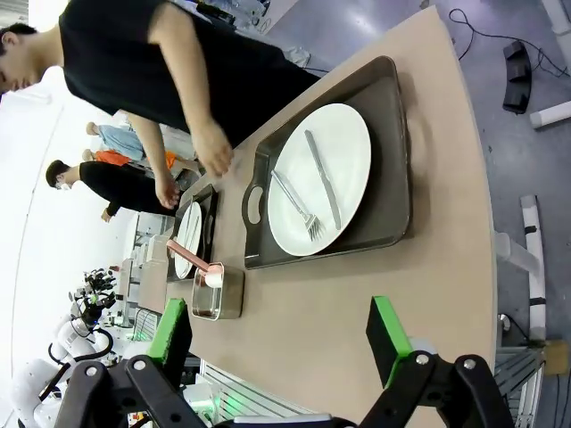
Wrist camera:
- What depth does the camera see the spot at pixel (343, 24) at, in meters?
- 2.21m.
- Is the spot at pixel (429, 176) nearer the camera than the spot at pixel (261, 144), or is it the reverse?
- The spot at pixel (429, 176).
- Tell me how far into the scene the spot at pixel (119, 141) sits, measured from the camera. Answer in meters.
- 3.38m.
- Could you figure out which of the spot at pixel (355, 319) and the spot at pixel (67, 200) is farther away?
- The spot at pixel (67, 200).
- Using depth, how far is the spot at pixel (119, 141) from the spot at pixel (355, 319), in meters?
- 3.75m.
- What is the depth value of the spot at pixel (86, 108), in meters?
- 4.51m.
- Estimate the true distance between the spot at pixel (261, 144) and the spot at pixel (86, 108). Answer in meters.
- 5.34m.
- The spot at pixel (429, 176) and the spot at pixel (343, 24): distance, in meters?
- 2.39m.
